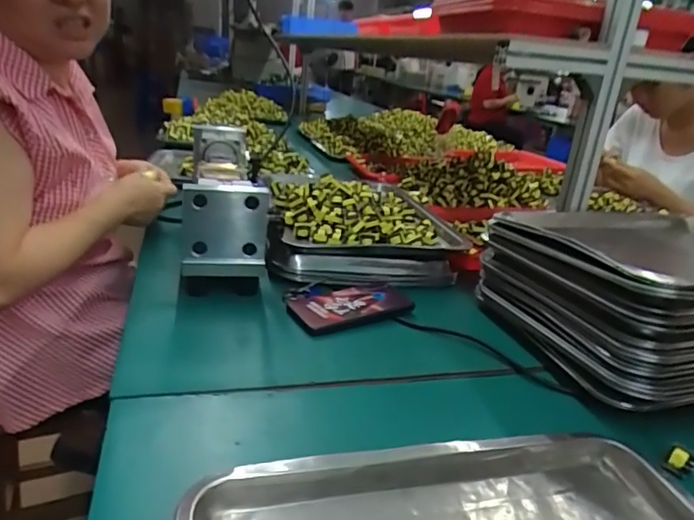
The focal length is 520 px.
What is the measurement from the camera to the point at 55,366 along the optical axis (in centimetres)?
75.2

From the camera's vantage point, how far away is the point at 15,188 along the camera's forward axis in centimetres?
58.3

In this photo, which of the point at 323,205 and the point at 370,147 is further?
the point at 370,147

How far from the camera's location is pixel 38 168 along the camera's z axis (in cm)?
65.5

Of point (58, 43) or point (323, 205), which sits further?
point (323, 205)

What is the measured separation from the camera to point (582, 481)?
0.434 m

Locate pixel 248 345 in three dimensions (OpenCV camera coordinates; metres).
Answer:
(-0.121, 0.106, 0.636)

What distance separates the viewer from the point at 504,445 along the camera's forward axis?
0.435 meters

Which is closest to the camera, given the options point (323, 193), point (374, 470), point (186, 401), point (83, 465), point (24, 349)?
point (374, 470)

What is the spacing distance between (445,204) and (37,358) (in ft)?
2.669

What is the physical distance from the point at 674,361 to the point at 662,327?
0.036 m

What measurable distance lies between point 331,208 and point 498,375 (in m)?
0.377

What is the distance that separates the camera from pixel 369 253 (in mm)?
755

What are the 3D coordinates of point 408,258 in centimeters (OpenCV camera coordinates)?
(9.3, -0.2, 77.7)

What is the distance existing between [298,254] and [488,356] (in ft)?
0.946

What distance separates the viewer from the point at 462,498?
1.302 feet

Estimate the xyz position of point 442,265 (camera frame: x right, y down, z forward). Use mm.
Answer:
(147, 9, 795)

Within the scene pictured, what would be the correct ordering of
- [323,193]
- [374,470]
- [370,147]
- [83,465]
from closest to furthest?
[374,470]
[323,193]
[83,465]
[370,147]

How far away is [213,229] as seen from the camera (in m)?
0.628

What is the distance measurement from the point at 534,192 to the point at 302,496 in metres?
0.986

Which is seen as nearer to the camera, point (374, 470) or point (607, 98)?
point (374, 470)

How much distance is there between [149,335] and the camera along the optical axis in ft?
1.808

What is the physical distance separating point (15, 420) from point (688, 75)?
1.072 meters
